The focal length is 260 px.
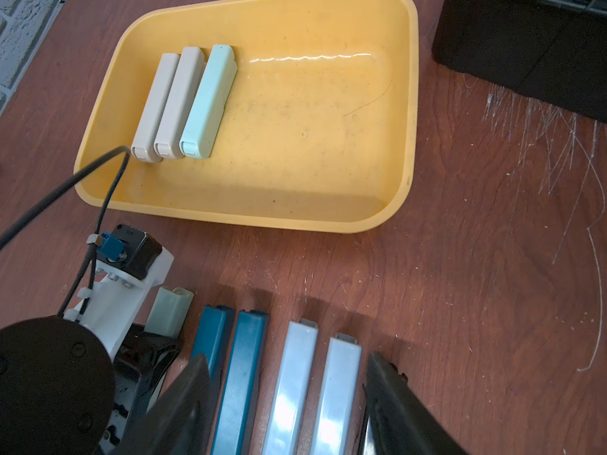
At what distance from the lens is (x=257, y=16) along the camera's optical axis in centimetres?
29.9

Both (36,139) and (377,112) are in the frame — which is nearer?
(377,112)

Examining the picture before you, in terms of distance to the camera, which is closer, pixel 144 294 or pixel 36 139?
pixel 144 294

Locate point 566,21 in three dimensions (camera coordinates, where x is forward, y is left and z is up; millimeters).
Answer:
(205, -202, 149)

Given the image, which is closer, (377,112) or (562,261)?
(562,261)

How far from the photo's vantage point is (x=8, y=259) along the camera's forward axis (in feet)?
1.092

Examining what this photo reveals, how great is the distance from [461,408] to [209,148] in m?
0.358

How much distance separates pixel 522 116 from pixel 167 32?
431mm

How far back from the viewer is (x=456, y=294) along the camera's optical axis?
247mm

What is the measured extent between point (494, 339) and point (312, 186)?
215 mm

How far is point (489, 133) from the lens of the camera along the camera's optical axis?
27.7 centimetres

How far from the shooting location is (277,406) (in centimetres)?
21.5

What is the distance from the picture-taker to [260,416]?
0.246 meters

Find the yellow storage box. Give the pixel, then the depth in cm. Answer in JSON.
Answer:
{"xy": [408, 131], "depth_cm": 21.3}

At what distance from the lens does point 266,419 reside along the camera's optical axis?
0.245 metres

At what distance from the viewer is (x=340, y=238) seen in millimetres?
276

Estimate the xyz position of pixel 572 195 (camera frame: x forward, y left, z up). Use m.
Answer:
(0.251, -0.250, 0.028)

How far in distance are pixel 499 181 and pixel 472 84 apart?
11.0cm
